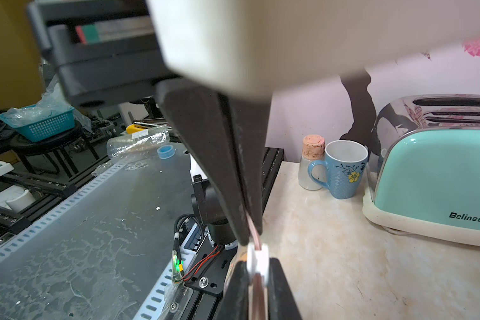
Scanning the image like a line of Arabic text, which would you come to first, the toaster or the blue mug? Return JSON.
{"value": "the toaster"}
Swiping the blue mug toward the gripper: right or left, from the camera's view? Return JSON.
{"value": "left"}
If the blue mug and the toaster were lined up directly in front of the lens without changing how far each is from it, which would stay fully visible, the blue mug or the toaster? Return JSON.
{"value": "the toaster"}
Rotating the image by a half turn, which half holds the toaster, left or right? Return JSON.
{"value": "left"}
